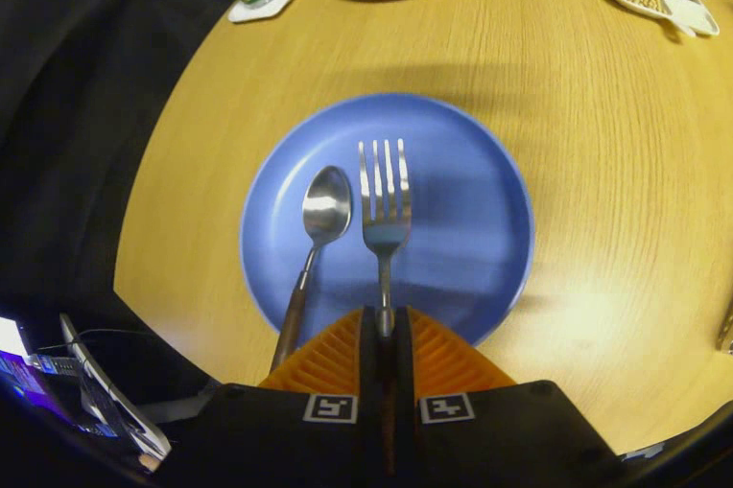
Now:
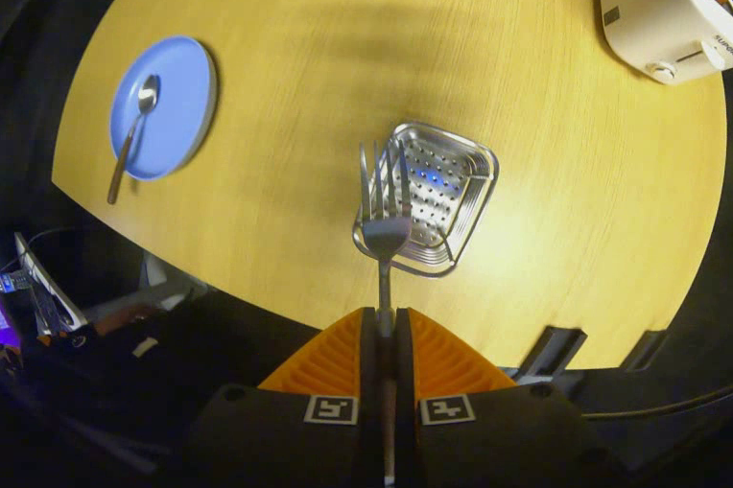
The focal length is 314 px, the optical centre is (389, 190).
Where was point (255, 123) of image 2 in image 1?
[596, 256]
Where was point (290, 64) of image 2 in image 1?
[626, 159]
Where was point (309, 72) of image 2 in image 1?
[656, 173]
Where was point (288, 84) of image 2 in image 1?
[634, 192]
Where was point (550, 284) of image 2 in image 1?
out of view
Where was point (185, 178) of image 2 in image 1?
hidden
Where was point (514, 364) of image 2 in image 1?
out of view
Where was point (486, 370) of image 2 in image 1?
on the gripper
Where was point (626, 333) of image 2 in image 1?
out of view
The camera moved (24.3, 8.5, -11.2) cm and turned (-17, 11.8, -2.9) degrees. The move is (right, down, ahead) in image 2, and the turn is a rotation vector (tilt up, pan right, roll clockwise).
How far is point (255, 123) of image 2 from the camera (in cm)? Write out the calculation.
Same point in image 1: (596, 256)
Lens distortion: too large to triangulate
Estimated depth ~ 31.5 cm
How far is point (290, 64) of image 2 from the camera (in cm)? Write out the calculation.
Same point in image 1: (626, 159)
Lens distortion: too large to triangulate
Estimated depth ~ 30.7 cm
